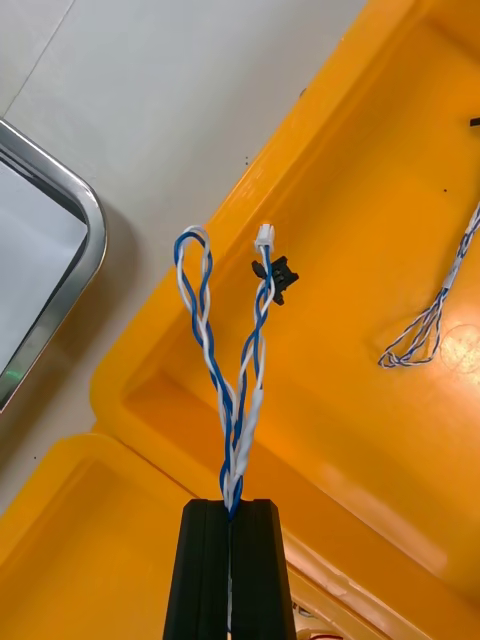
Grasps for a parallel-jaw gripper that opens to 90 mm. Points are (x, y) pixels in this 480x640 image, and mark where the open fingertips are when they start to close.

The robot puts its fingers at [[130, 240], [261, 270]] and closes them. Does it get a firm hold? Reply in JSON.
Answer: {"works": true}

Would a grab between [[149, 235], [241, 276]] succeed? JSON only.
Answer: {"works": true}

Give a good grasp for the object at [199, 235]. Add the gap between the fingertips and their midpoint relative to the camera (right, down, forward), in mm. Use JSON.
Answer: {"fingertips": [[163, 219], [231, 285]], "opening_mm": 44, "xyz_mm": [-16, -31, 185]}

